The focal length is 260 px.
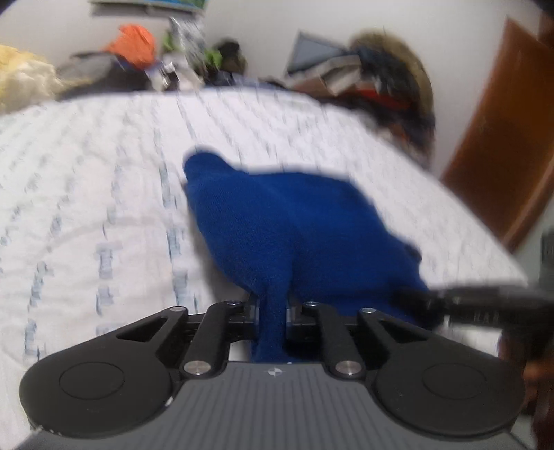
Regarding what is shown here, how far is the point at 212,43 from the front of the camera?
216.7 centimetres

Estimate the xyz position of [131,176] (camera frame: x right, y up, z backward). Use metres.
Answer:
(-0.178, 0.070, -0.282)

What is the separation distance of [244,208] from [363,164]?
0.427 meters

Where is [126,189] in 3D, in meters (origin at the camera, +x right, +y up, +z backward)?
(-0.170, 0.050, -0.262)

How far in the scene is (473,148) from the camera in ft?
5.091

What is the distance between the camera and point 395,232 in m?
0.352

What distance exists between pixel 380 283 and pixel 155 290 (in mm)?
191

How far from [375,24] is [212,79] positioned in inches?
66.18

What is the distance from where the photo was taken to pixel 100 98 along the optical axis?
0.497 metres

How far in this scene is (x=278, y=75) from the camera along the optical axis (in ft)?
7.453

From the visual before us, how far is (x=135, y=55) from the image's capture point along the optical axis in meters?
1.011

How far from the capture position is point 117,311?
15.9 centimetres

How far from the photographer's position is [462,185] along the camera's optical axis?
1.738 metres

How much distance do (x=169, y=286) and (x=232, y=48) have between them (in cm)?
289.5

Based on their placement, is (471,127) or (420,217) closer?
(420,217)

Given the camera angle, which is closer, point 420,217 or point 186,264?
point 186,264

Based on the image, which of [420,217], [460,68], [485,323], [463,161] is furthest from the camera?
[463,161]

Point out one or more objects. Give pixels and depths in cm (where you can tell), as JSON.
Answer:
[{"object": "white printed bedsheet", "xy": [87, 208], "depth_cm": 22.3}, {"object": "blue garment", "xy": [294, 222]}, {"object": "orange garment", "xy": [133, 45], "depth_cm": 99.8}, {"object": "brown wooden door", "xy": [502, 138]}]
